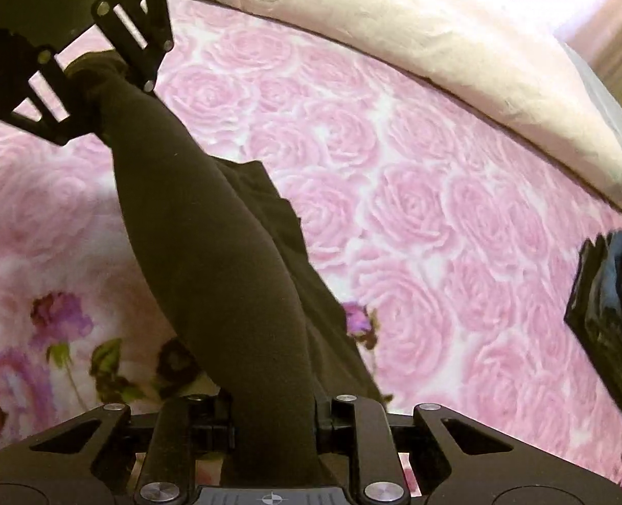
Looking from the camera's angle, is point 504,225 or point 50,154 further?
point 504,225

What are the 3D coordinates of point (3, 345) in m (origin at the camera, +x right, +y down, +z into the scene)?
(-0.258, 0.071, 0.239)

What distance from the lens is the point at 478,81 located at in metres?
0.59

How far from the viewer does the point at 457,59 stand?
58.2cm

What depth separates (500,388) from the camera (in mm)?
378

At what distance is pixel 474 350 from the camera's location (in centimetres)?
38.9

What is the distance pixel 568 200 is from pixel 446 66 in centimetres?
35.0

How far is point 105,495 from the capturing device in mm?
48

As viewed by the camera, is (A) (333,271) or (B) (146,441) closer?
(B) (146,441)

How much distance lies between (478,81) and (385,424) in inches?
26.74

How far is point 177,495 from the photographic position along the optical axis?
0.05 meters

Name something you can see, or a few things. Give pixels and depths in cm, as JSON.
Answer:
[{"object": "rose-patterned bedspread", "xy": [426, 223], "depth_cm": 45.7}, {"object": "dark garment", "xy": [216, 243], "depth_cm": 11.9}]

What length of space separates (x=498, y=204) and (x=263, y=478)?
1.812ft

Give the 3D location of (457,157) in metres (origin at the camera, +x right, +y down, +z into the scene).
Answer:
(0.227, -0.150, 0.552)

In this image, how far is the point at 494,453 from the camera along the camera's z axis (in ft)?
0.21

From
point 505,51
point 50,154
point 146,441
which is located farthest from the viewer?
point 505,51

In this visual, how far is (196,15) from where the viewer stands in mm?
538

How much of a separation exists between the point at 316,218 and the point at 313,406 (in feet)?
1.03
